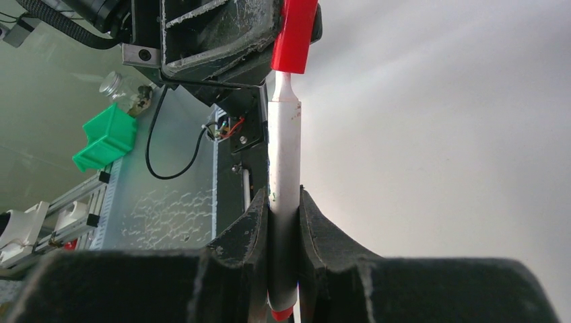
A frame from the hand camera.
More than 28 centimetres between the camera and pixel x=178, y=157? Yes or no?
yes
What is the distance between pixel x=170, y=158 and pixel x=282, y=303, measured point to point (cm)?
Around 60.3 centimetres, point to point.
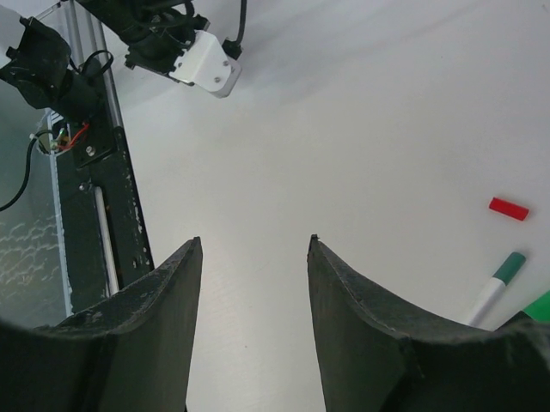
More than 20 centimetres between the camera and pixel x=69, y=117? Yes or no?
yes
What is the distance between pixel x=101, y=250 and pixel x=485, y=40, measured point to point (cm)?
Around 52.3 centimetres, point to point.
